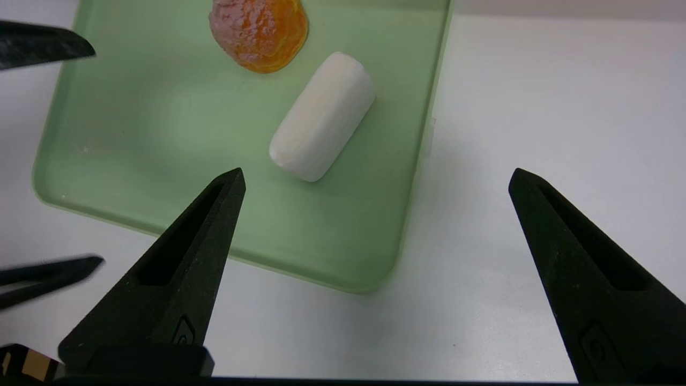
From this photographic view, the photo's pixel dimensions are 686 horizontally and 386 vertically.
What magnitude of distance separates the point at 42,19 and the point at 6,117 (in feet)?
0.391

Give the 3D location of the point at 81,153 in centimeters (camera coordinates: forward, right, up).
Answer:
(35.3, -27.1, 4.3)

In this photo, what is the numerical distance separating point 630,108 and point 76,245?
48.3cm

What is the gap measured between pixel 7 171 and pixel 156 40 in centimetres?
22.7

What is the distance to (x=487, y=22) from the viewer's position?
26.2 centimetres

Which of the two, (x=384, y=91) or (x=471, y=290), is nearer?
(x=471, y=290)

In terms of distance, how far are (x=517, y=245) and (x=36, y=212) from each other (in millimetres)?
461

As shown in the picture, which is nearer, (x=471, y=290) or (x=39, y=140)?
(x=471, y=290)

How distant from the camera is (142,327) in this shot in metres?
0.063

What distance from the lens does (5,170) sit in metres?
0.382

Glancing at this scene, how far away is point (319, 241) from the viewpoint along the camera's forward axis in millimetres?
274

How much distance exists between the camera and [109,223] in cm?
33.4

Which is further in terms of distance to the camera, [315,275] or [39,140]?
[39,140]

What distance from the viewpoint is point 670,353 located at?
61 millimetres

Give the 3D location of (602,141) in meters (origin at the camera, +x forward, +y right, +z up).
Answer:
(0.232, 0.173, 0.036)

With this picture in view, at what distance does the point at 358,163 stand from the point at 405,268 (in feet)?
0.288

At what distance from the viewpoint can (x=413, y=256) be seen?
255 millimetres

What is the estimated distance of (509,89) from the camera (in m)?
0.252

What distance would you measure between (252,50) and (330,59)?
0.081 meters

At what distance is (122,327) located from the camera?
0.205 feet

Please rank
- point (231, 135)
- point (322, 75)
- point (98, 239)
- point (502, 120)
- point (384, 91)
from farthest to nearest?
point (98, 239) > point (231, 135) > point (384, 91) > point (502, 120) > point (322, 75)

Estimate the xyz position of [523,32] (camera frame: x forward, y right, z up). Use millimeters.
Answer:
(254, 131, 120)

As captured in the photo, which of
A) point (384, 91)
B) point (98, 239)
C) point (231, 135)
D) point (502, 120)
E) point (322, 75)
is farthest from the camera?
point (98, 239)
